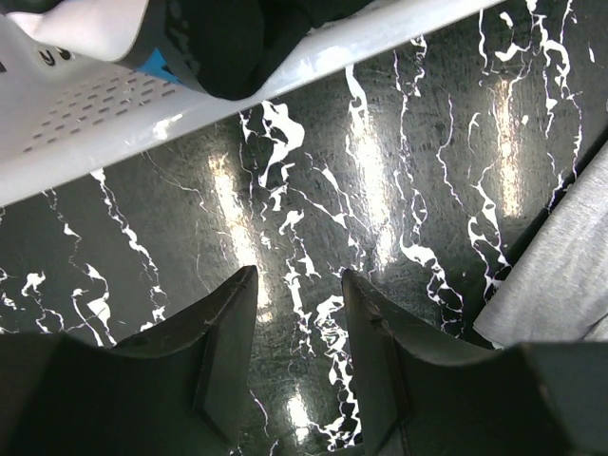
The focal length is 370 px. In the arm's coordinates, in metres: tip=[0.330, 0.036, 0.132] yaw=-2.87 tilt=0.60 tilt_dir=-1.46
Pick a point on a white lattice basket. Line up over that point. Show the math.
White lattice basket: pixel (79, 114)
Going straight down, the gripper lands at: (284, 213)
Offset right in the image ≈ -0.097 m
Offset up in the image ≈ 0.064 m
Image right, in the arm's axes = (cos(yaw), sin(yaw)) = (cos(-2.87), sin(-2.87)) = (-0.963, -0.268)
Image up, in the arm's axes = (-sin(yaw), cos(yaw)) = (0.268, -0.963)
Move = offset right * image right + offset up * image up = -0.097 * (-0.963, -0.268) + 0.064 * (0.268, -0.963) = (0.111, -0.036) m
Target = tip + move = (0.330, 0.036) + (0.111, -0.036) = (0.441, 0.000) m
Length of the move = sqrt(0.111^2 + (-0.036)^2) = 0.117 m
Lined up to begin with (within 0.02 m)? 0.117 >= 0.02, so no
